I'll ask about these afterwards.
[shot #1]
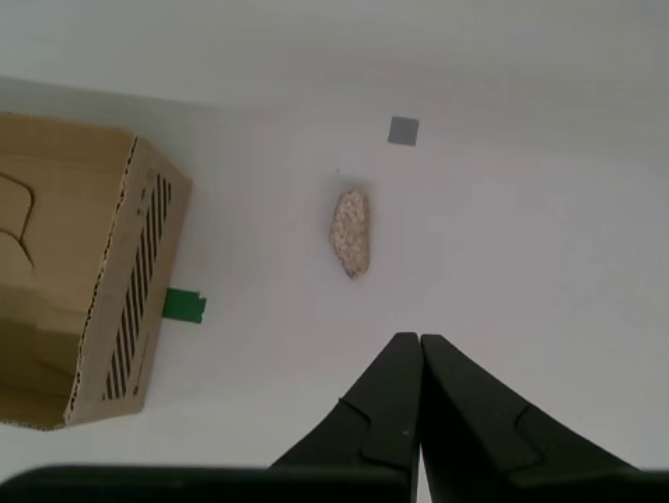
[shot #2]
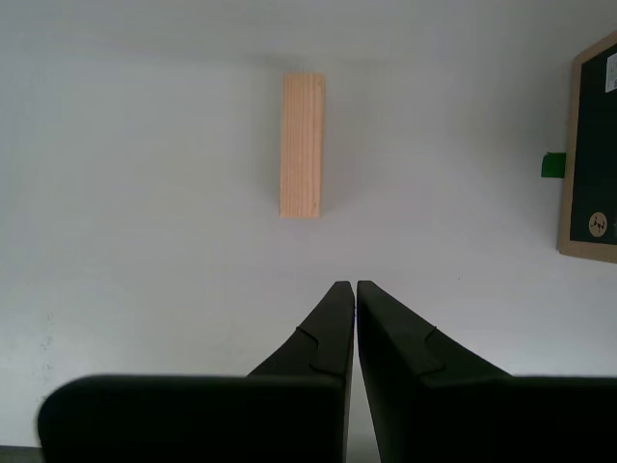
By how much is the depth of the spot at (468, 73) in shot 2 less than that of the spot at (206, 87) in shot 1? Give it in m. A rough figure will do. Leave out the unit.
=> 0.14
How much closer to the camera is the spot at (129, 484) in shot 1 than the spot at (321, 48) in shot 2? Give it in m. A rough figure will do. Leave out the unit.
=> 0.35
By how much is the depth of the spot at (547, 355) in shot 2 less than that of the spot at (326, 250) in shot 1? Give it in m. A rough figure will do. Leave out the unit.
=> 0.09
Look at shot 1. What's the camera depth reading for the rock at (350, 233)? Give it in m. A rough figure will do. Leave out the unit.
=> 0.45
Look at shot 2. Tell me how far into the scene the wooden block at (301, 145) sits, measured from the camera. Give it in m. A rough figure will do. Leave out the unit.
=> 0.32
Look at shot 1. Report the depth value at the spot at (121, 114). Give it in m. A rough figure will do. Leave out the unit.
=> 0.52
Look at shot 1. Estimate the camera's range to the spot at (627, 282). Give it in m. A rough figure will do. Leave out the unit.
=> 0.44
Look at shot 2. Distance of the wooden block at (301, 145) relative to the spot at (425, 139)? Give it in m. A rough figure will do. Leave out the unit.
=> 0.14
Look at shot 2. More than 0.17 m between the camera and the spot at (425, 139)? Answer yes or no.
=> Yes.
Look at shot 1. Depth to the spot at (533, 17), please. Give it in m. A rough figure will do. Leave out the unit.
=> 0.50
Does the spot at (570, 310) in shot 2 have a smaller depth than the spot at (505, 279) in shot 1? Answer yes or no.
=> Yes.
